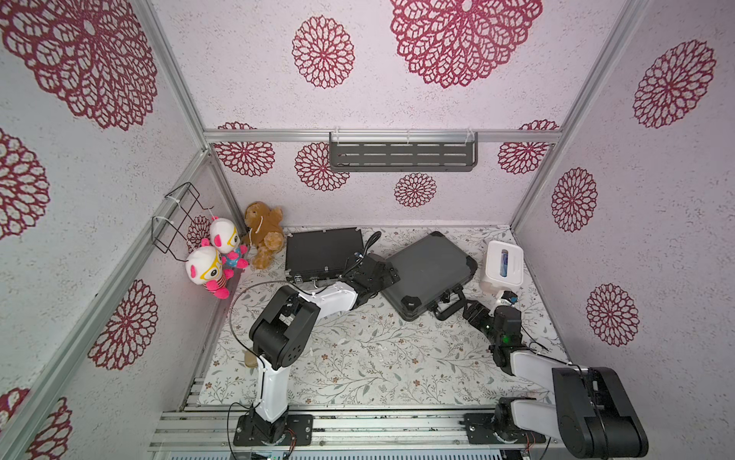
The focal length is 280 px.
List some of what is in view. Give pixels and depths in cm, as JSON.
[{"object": "brown teddy bear", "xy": [265, 235], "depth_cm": 100.4}]
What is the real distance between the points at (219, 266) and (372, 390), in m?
0.603
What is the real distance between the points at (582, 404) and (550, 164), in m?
0.862
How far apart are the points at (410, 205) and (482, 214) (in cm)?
32.2
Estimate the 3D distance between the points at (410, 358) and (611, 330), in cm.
56.4
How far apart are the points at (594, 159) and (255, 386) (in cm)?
120.2
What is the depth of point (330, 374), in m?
0.854
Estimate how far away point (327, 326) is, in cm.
94.9
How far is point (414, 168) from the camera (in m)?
0.956
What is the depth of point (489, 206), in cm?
121.8
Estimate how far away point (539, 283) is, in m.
1.119
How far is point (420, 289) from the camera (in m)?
0.941
